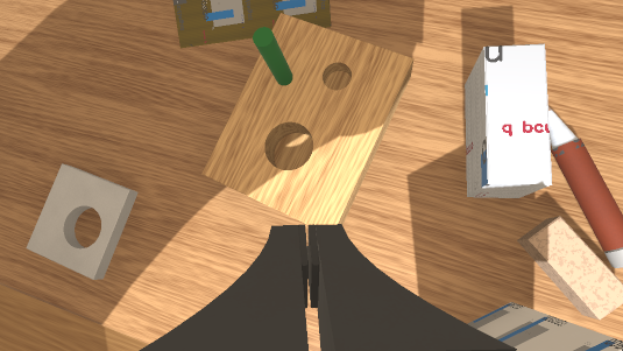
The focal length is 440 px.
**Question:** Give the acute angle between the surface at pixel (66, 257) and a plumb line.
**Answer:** 90°

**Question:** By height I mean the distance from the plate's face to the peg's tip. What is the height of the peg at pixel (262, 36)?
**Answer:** 5.3 centimeters

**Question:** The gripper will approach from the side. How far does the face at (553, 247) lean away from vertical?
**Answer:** 90°

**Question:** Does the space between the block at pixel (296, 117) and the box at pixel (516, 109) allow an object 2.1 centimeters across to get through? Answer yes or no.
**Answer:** yes

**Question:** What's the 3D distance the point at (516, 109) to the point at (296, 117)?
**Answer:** 11.9 centimeters

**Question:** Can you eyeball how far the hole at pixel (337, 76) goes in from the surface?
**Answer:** 1.3 centimeters

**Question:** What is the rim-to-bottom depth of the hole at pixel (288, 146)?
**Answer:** 2.5 centimeters

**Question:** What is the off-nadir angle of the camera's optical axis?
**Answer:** 13°

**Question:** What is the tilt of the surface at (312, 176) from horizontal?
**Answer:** 0°

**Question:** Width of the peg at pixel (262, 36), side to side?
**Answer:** 1.1 centimeters

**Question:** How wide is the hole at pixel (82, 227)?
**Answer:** 3.0 centimeters

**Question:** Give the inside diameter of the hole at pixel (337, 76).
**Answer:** 1.8 centimeters

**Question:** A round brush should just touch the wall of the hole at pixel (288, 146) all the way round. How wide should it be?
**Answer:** 3.0 centimeters

